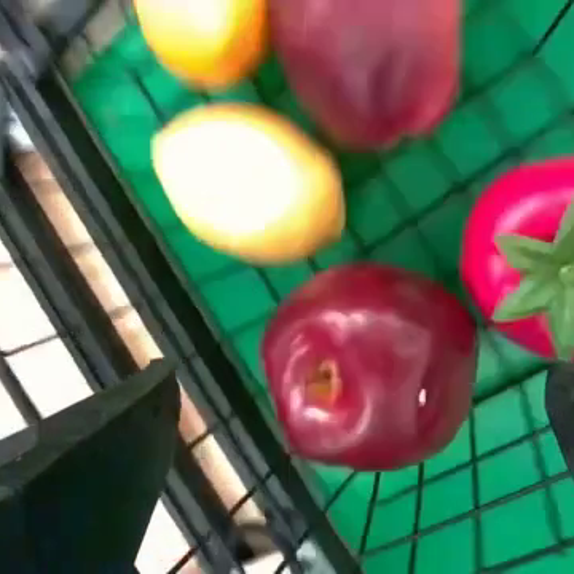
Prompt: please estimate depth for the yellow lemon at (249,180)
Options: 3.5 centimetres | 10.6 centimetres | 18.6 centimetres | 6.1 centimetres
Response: 18.6 centimetres

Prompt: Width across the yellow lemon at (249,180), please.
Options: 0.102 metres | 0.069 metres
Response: 0.069 metres

